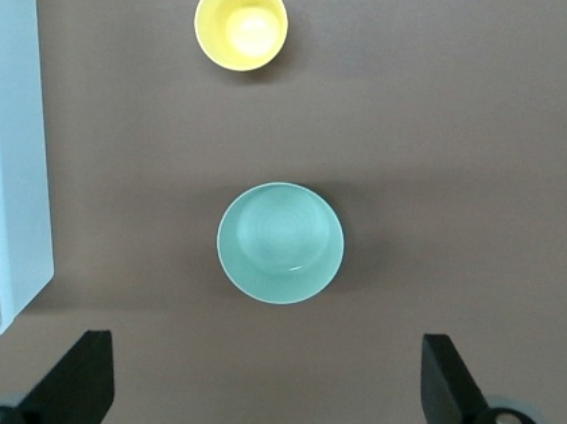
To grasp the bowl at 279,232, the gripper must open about 12 cm.
